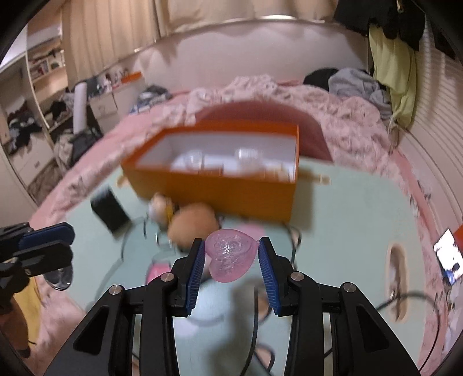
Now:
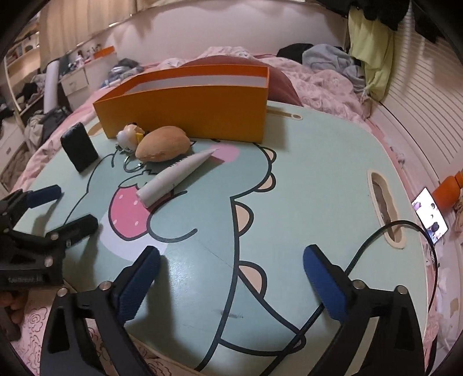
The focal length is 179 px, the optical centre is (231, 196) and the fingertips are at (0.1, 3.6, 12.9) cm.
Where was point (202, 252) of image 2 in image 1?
[226, 339]
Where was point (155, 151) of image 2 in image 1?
[186, 239]
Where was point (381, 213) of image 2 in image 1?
[392, 288]
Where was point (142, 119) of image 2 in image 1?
[171, 187]
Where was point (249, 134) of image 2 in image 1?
[277, 214]
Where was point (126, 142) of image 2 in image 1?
[157, 219]
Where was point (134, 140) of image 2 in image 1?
[165, 218]
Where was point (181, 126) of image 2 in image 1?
[210, 202]
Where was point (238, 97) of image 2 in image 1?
[265, 186]
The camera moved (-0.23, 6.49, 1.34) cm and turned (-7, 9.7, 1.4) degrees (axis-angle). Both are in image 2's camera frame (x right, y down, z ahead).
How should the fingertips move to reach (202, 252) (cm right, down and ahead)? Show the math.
In image 1: (226, 339)
Lens distortion: too large to triangulate
Estimated depth: about 11.7 cm
Right of the camera = (x - centre x) * depth / focal length = (202 - 231) * 11.7 / 179 = -1.9 cm
Down from the camera = (y - centre y) * depth / focal length = (252 - 196) * 11.7 / 179 = 3.7 cm
From the fingertips = (right, down, depth) - fingertips = (-1.9, 3.7, 11.7) - (0.1, 3.6, 12.9) = (-2.0, 0.1, -1.2) cm
Is that point where the fingertips would close? maybe
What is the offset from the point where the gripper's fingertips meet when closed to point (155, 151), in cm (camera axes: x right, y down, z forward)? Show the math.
In image 1: (186, 239)
Lens distortion: too large to triangulate
Estimated depth: about 14.9 cm
Right of the camera: about -6.9 cm
Down from the camera: about -4.2 cm
From the fingertips = (right, down, depth) - fingertips = (-6.9, -4.2, 14.9) - (0.1, 3.6, 12.9) = (-7.0, -7.8, 2.0) cm
Is that point where the fingertips would close? no
